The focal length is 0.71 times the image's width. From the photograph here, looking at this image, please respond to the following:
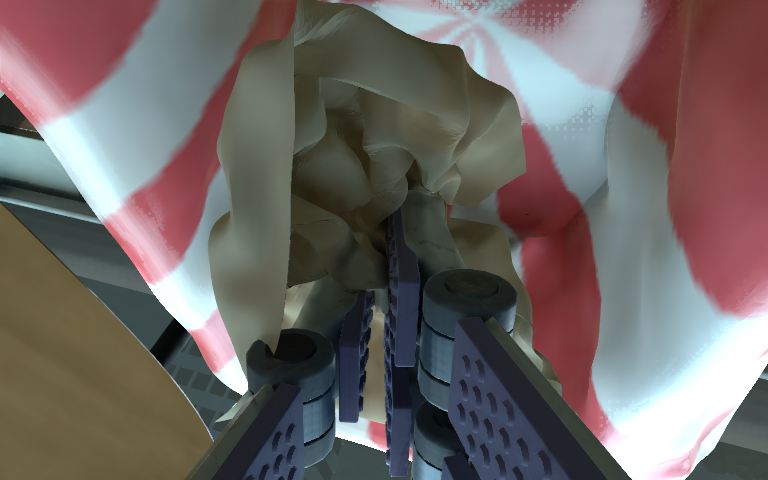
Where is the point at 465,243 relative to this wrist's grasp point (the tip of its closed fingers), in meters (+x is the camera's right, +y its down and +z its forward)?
(0.023, -0.014, 0.018)

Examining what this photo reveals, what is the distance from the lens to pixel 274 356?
0.090 metres

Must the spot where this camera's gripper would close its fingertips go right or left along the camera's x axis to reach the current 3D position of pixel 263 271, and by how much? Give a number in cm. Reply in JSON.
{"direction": "left", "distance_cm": 1.9}

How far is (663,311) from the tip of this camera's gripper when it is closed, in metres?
0.077

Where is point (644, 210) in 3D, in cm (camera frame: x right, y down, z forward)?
(9.4, -1.1, 20.0)

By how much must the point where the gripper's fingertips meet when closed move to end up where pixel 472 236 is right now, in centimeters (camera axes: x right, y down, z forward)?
(2.5, -1.5, 2.1)

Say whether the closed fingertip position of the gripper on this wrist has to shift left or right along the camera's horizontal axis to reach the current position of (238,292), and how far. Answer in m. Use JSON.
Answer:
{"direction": "left", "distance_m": 0.024}

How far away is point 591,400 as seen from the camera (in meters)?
0.209

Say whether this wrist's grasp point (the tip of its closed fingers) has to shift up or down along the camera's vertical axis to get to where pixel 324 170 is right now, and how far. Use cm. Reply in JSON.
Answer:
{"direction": "up", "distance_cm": 2.7}

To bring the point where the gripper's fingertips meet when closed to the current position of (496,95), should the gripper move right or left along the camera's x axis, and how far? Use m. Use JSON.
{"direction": "right", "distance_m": 0.025}

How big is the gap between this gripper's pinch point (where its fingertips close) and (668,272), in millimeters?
76

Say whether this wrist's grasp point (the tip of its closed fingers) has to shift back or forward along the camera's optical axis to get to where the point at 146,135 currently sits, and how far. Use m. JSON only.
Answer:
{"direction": "forward", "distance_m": 0.027}

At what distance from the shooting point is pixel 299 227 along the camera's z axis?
103mm

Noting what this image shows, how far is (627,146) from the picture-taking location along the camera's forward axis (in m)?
0.220

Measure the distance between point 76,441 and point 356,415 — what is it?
23.7cm

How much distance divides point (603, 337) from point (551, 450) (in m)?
0.168

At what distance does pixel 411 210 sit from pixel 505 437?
0.063 meters

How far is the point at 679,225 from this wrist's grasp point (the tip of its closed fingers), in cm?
7.9

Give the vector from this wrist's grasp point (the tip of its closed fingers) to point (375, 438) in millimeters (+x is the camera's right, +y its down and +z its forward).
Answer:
(-3, 86, 151)

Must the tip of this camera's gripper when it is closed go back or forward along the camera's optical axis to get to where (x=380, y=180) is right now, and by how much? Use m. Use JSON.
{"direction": "back", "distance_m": 0.023}
